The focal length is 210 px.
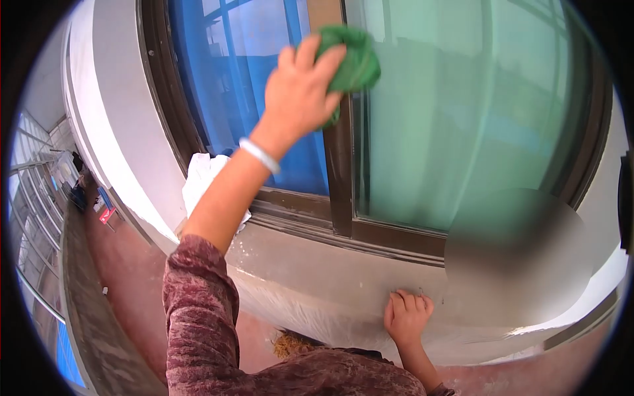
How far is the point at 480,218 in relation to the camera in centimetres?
40.4

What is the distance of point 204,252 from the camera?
9.43 inches

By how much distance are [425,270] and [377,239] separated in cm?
22.1

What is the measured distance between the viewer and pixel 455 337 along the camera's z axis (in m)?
0.389

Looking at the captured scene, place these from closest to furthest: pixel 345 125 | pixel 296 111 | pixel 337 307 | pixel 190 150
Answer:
pixel 296 111, pixel 345 125, pixel 337 307, pixel 190 150

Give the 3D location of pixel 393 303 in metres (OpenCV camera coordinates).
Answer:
(0.152, 0.219, 0.384)

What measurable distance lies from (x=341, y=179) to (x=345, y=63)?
0.227 meters

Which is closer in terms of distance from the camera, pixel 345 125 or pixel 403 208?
pixel 345 125

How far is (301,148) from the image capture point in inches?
23.48

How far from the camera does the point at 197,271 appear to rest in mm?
218

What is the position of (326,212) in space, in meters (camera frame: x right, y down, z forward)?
(0.010, 0.030, 0.563)

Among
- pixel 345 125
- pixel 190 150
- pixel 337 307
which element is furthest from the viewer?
pixel 190 150

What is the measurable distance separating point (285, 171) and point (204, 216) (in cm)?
40.9

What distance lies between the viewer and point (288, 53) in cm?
20.6

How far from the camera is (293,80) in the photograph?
0.226 m

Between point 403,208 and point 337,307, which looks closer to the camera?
point 337,307

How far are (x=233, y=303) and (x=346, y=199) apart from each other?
0.986 ft

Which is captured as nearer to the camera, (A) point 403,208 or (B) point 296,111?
(B) point 296,111

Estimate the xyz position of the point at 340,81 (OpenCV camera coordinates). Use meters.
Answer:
(0.023, -0.159, 0.237)

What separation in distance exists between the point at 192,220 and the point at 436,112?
0.527 m

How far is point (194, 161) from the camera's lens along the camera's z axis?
0.566m

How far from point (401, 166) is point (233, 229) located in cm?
45.2

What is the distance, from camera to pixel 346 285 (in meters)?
0.464
